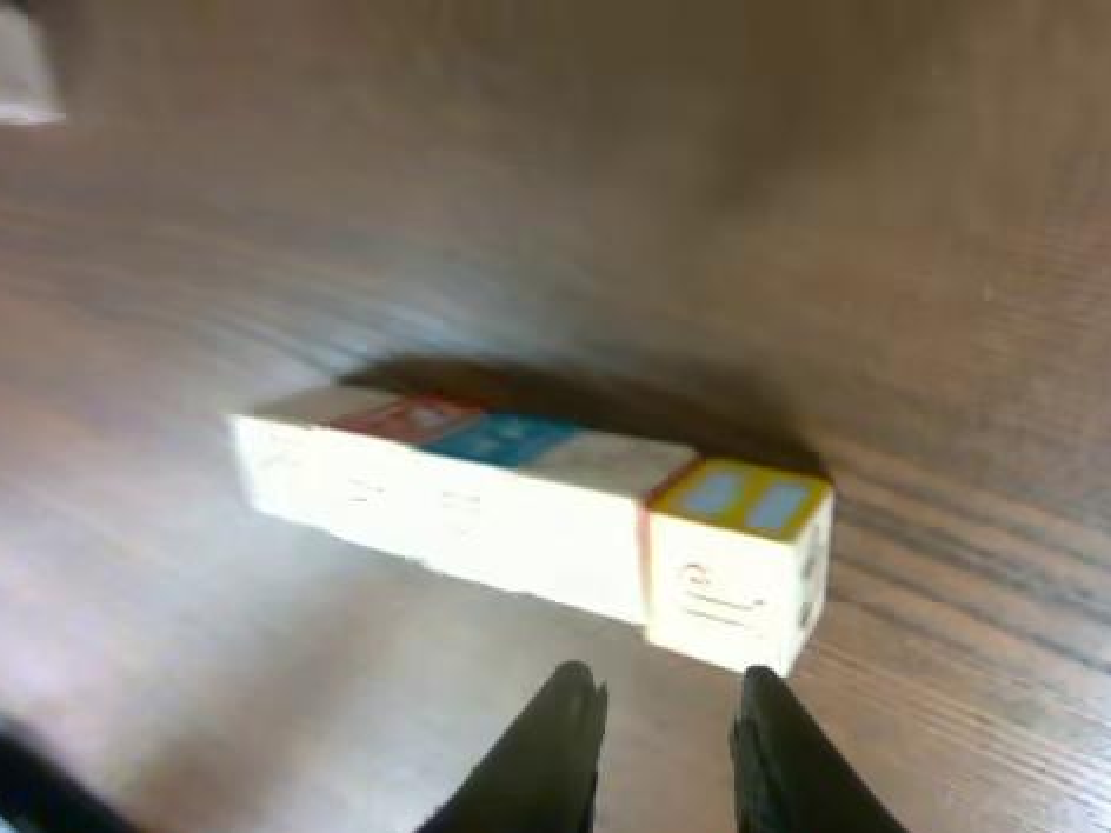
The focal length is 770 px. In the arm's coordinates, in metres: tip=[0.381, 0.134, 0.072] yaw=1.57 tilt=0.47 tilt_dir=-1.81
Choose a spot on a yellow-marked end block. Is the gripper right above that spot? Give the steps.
Yellow-marked end block: pixel (740, 518)
Spot straight below the gripper: (794, 525)
Error right in the image ≈ -0.011 m
Error up in the image ≈ -0.001 m
Image right, in the arm's axes = (cos(yaw), sin(yaw)) = (cos(1.57), sin(1.57)) = (0.001, 1.000)
Image up, in the arm's axes = (-sin(yaw), cos(yaw)) = (-1.000, 0.001)
Move = error right × image right + error up × image up = -0.011 × (0.001, 1.000) + (-0.001) × (-1.000, 0.001) = (0.001, -0.011) m
New position = tip + move = (0.381, 0.134) + (0.001, -0.011) = (0.382, 0.123) m
Length of the move = √(0.001² + (-0.011)²) = 0.011 m
Lined up (within 0.02 m)? 0.011 < 0.02, so yes
